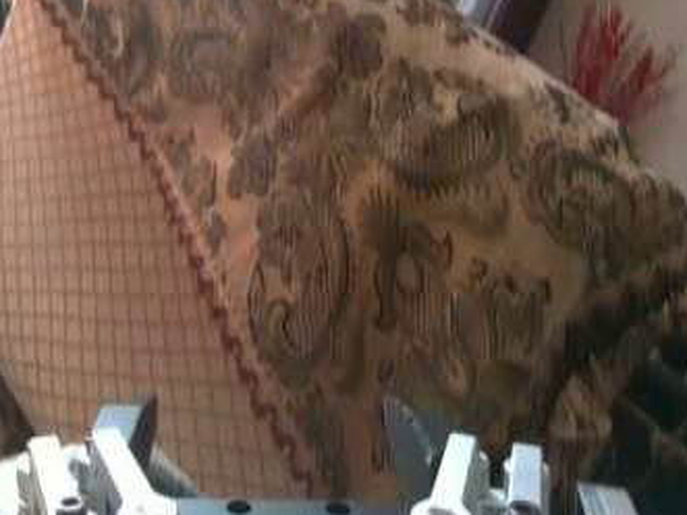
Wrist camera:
[request] I want the one farther from the camera, the spot at pixel (283,376) or the spot at pixel (671,144).
[reply] The spot at pixel (671,144).
[request] I want the one farther from the camera, the spot at pixel (61,144) or the spot at pixel (515,231).
[reply] The spot at pixel (61,144).
[request] I want the one farther from the camera, the spot at pixel (380,100) or the spot at pixel (661,57).
[reply] The spot at pixel (661,57).
[request] How far does the spot at pixel (258,208) lie from the point of view of this shot?
[reply] 0.565m.
[request] What's the length of the vector from the spot at pixel (380,100) to the spot at pixel (671,144)?
[reply] 2.452m.
[request] How far is the spot at pixel (661,57) to the spot at pixel (61,144)?
[reply] 2.450m.
